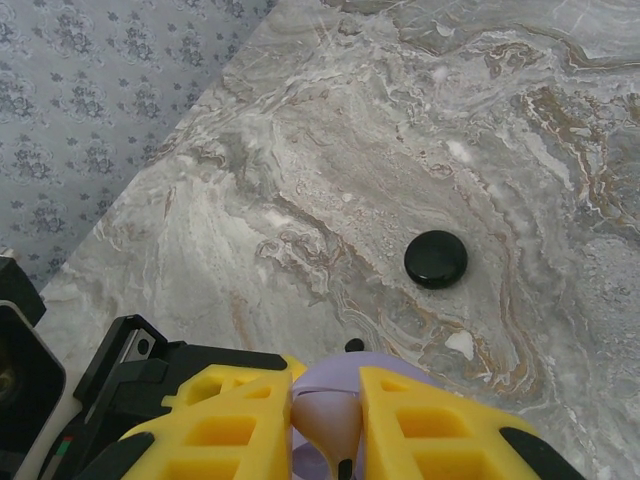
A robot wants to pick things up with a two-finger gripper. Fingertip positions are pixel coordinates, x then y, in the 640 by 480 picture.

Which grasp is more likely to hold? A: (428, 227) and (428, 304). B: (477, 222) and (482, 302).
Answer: A

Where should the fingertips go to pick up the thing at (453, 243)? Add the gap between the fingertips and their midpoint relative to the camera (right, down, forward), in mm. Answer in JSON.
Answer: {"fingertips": [[397, 279], [479, 246]], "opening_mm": 70, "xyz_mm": [94, 20, 317]}

